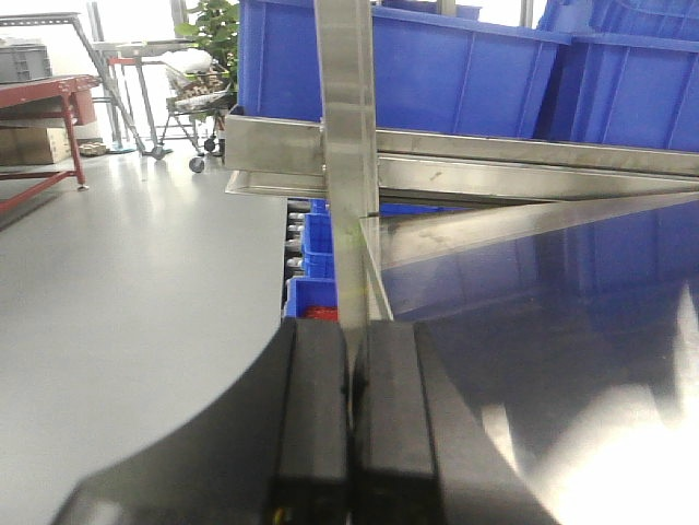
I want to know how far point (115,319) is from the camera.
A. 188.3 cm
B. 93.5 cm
A

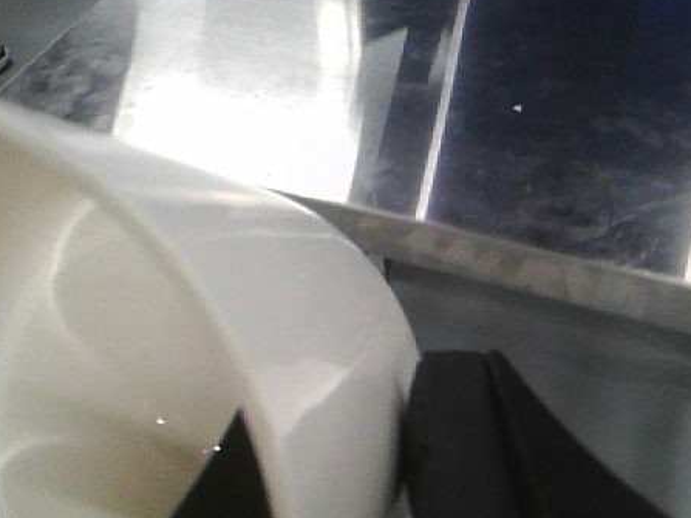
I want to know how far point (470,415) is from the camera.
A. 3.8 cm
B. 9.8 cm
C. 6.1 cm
B

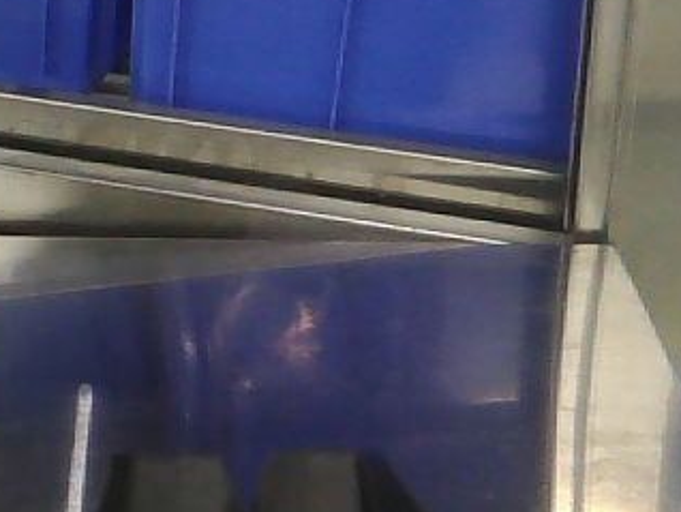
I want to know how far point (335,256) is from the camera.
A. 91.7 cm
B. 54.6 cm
B

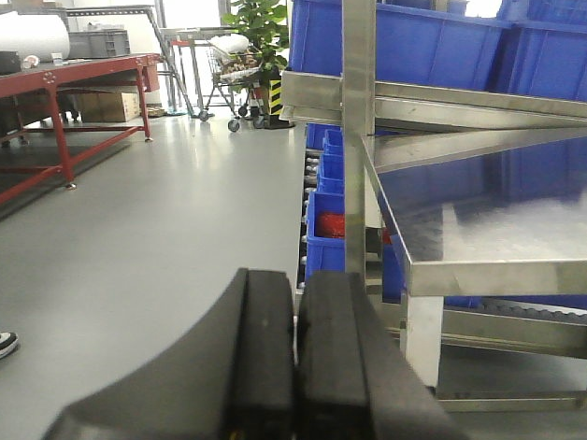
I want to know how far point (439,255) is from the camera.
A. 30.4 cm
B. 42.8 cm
B

